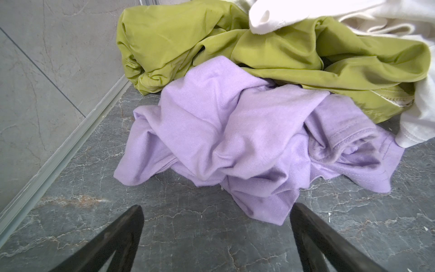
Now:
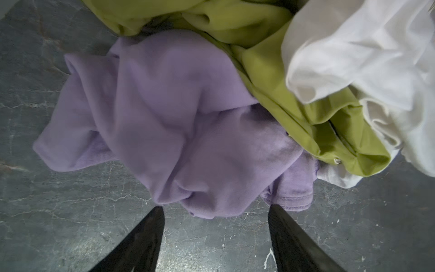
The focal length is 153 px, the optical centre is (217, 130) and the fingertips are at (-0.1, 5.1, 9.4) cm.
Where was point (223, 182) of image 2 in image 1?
[254, 127]
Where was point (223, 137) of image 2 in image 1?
[242, 104]
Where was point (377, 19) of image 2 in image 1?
out of view
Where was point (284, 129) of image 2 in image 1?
[294, 83]
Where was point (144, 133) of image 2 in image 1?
[183, 124]
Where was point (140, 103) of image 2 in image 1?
[176, 108]
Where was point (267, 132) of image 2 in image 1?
[278, 89]
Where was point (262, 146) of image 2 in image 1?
[278, 96]
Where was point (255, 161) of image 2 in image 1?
[275, 103]
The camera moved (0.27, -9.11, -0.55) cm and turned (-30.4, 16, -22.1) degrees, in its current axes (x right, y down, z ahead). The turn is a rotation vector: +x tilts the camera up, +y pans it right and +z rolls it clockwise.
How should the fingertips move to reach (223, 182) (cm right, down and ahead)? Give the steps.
Same point in image 1: (254, 127)
Lens distortion: small
With the camera's turn undone = (254, 127) rotated by (30.4, -16, 22.1) degrees = (228, 48)
Parallax in y = 48 − 182 = -134 px
Pixels from centre = 48 − 130 = -82 px
Depth = (focal length × move down − pixels from centre × move ahead) / parallax = (153 × (-9.11) − (-82) × (-0.55)) / (-134) = (-1393.83 − 45.1) / (-134) = -1438.93 / (-134) = 10.7 cm
Right of the camera ≈ 0.5 cm
Down from the camera ≈ 3.4 cm
From the fingertips = (right, down, depth) − fingertips = (0.5, 3.4, 10.7) − (-0.1, 5.1, 9.4) = (0.6, -1.7, 1.3) cm
Between the fingers? no
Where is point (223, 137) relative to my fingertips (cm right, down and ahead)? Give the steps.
Same point in image 1: (242, 104)
Lens distortion: small
With the camera's turn undone = (242, 104) rotated by (30.4, -16, 22.1) degrees = (228, 12)
Parallax in y = 12 − 137 = -125 px
Pixels from centre = 12 − 130 = -118 px
Depth = (focal length × move down − pixels from centre × move ahead) / parallax = (153 × (-9.11) − (-118) × (-0.55)) / (-125) = (-1393.83 − 64.9) / (-125) = -1458.73 / (-125) = 11.7 cm
Right of the camera = (x − centre x) × depth / focal length = (223 − 217) × 11.7 / 153 = 0.5 cm
Down from the camera = (y − centre y) × depth / focal length = (137 − 130) × 11.7 / 153 = 0.5 cm
From the fingertips = (right, down, depth) − fingertips = (0.5, 0.5, 11.7) − (-0.1, 5.1, 9.4) = (0.6, -4.6, 2.3) cm
Between the fingers? no
